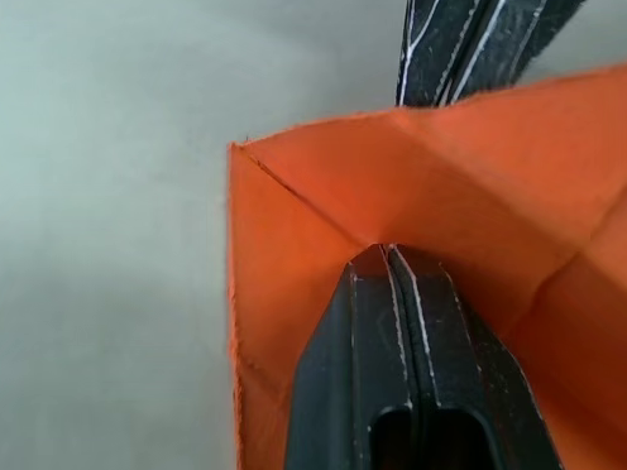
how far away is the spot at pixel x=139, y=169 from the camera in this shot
120 millimeters

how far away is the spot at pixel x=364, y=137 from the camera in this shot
86 millimeters

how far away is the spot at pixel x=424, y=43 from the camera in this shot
84 millimeters

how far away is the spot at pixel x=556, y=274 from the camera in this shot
74 millimeters

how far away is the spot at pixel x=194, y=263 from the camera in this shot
104 millimeters

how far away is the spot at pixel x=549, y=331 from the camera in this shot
78 millimeters

